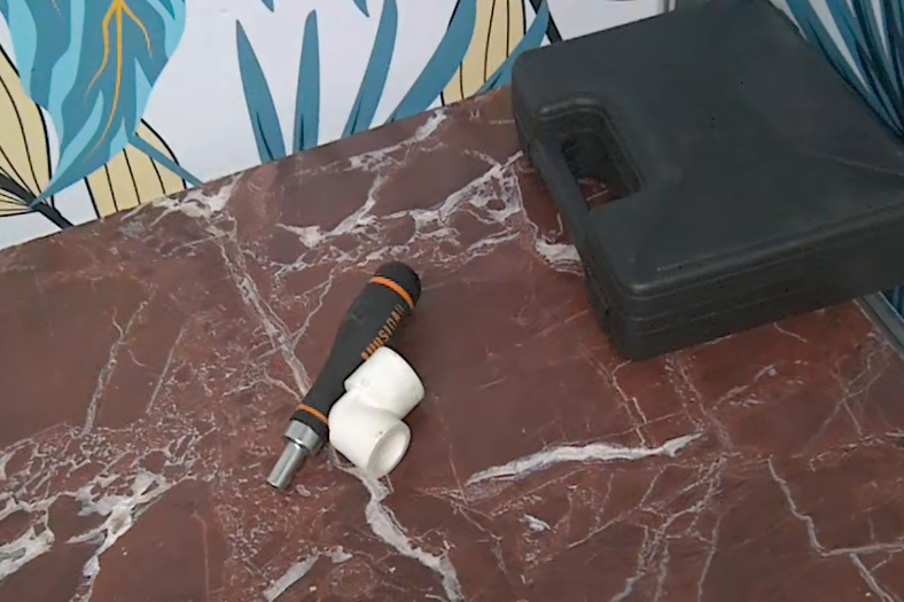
**Question:** will need to grip the black case, how wide is it
Measure in meters. Roughly is fine.
**Answer:** About 0.19 m.

**Question:** Work out how far the black case is from the camera's viewpoint. Measure in meters. Roughly is fine.
**Answer:** About 0.43 m.

**Question:** What depth does the camera see the white elbow fitting @ (365,419) at in meters? Roughly is fine.
**Answer:** About 0.43 m.

**Question:** What is the true 3D distance from the white elbow fitting @ (365,419) to the black-handled screwdriver @ (380,309) in meters? Roughly is fine.
**Answer:** About 0.08 m.

